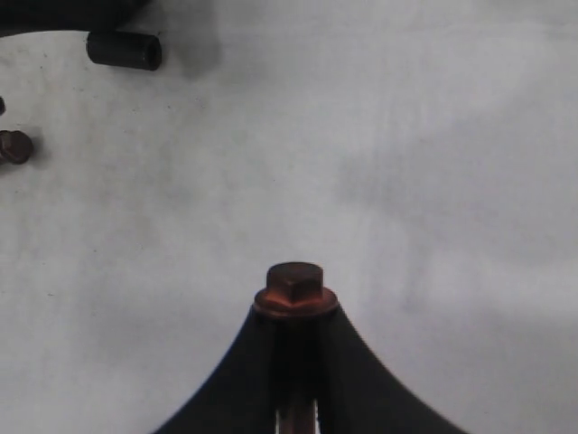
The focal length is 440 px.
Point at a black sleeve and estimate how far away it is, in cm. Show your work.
Location: (125, 48)
Endpoints: (86, 44), (161, 54)
Size in the image = √((161 − 86)² + (54 − 44)²) = 76 px
Actual size ≈ 3.8 cm
Distance = focal length × actual size / size in the image = 440 × 3.8 / 76 = 22.0 cm
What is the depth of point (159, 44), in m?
0.23
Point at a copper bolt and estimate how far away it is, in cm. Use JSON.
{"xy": [294, 287], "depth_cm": 9.7}
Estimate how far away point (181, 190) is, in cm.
22.7
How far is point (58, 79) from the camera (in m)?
0.24
